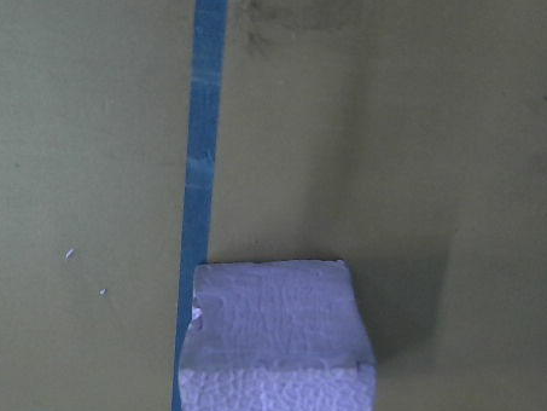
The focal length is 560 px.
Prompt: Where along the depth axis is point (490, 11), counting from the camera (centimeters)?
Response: 18.0 centimetres

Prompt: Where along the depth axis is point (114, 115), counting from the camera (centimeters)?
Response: 19.2 centimetres

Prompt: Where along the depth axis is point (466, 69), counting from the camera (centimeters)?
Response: 18.6 centimetres

